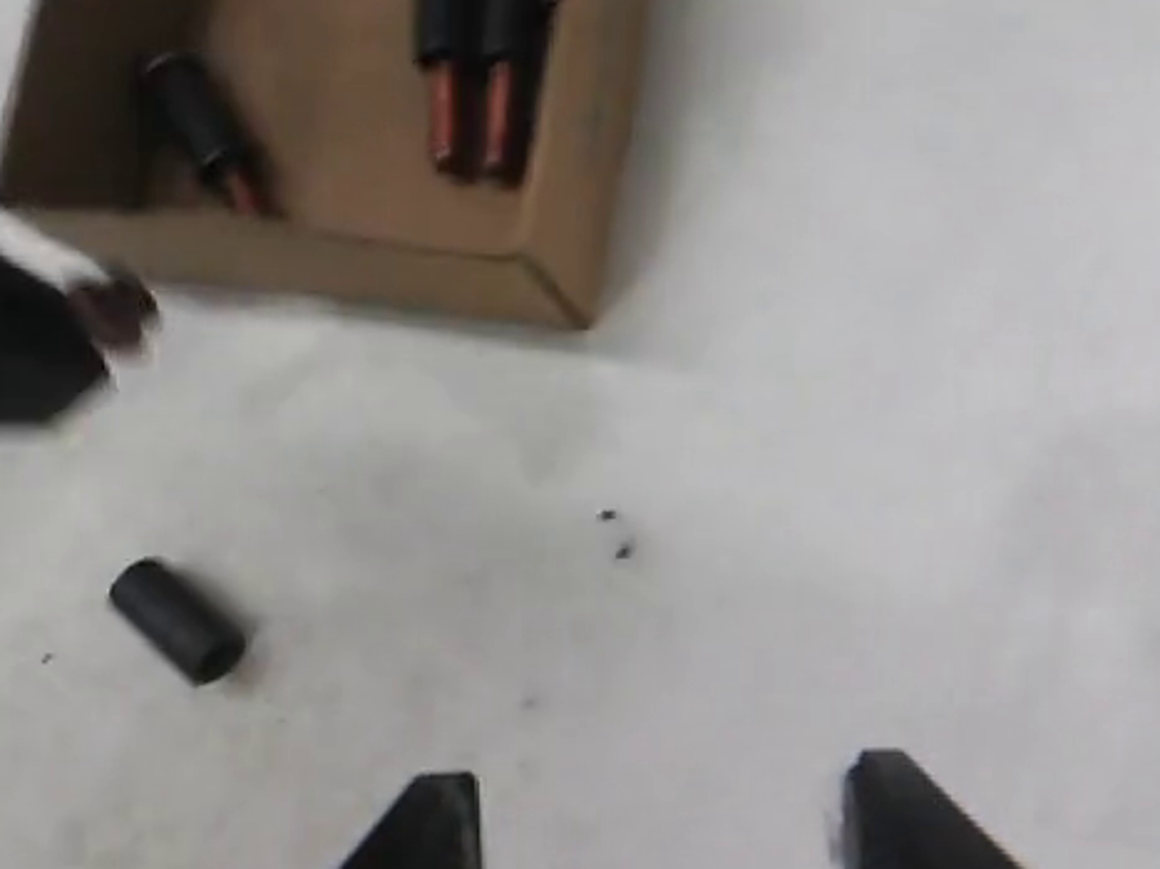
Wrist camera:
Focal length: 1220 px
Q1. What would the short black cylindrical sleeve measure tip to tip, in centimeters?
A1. 4.0 cm.

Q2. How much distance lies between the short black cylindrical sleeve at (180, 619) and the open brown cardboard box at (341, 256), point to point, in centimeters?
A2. Estimated: 10.6 cm.

